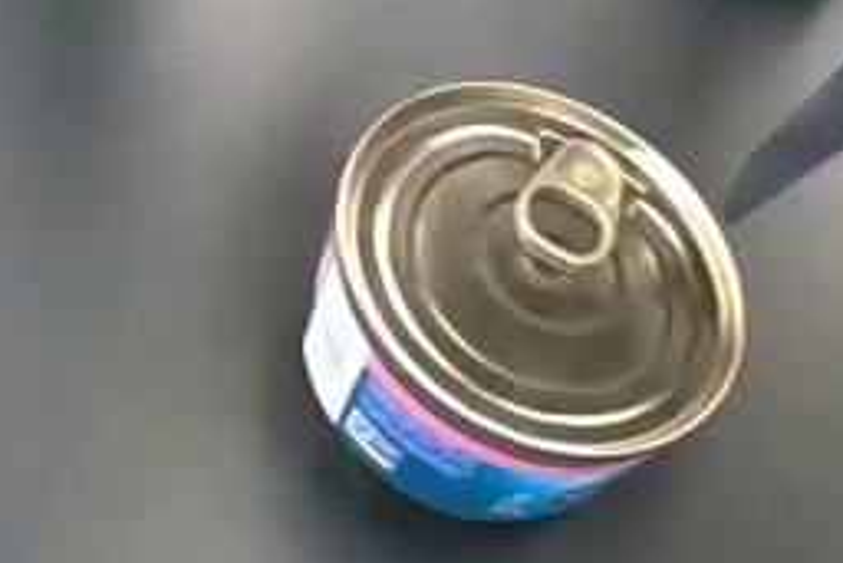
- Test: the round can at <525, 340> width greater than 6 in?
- No.
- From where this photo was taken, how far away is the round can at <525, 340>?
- 19.6 cm, roughly.
